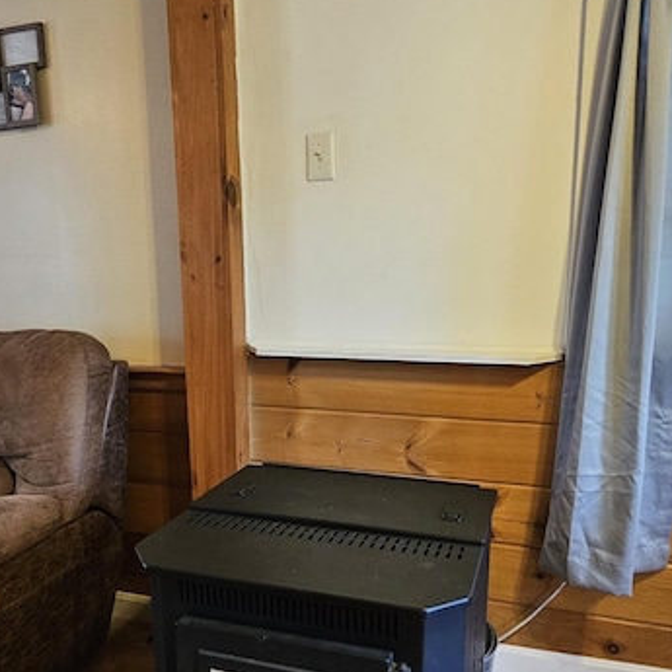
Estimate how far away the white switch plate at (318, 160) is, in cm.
175.3
